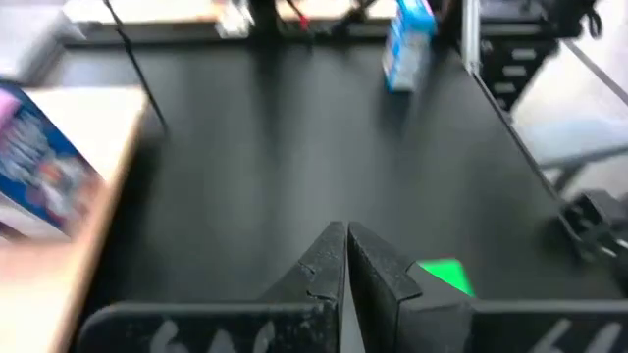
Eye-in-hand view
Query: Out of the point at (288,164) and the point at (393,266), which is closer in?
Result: the point at (393,266)
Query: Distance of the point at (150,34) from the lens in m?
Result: about 0.578m
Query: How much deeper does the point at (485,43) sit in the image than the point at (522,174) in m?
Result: about 0.205m
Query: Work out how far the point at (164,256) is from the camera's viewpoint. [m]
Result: about 0.338m
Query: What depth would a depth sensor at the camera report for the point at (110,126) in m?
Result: about 0.381m
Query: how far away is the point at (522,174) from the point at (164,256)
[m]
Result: about 0.457m
